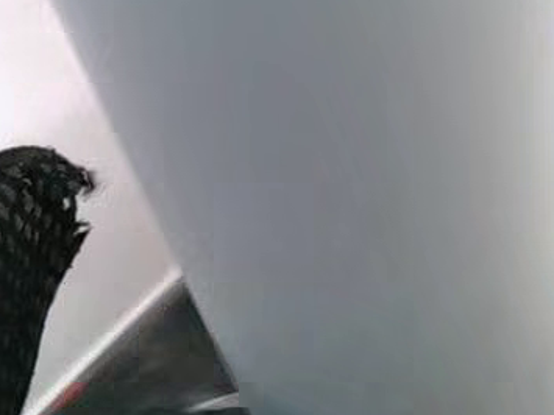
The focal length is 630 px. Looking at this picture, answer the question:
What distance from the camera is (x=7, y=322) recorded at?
2.78 inches

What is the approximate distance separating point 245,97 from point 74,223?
6.0cm

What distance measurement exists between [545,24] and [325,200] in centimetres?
1.7

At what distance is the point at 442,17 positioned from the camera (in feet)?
0.109

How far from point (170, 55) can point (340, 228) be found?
15 millimetres

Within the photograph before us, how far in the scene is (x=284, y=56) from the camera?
0.109 feet

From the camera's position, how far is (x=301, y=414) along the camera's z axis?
5.8cm

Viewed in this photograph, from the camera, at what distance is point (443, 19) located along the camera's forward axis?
3.3cm

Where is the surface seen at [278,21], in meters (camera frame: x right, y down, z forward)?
(0.000, -0.010, 0.032)

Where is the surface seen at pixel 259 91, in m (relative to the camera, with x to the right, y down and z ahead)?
(-0.001, -0.007, 0.034)

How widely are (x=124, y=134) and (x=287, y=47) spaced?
0.053 ft

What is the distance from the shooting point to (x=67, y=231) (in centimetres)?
8.6

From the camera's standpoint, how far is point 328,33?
0.033 m

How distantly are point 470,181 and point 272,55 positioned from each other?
0.015 metres

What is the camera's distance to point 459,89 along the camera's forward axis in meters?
0.036

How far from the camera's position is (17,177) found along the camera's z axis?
0.077 meters

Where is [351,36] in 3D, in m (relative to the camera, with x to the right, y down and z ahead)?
(0.004, -0.009, 0.033)
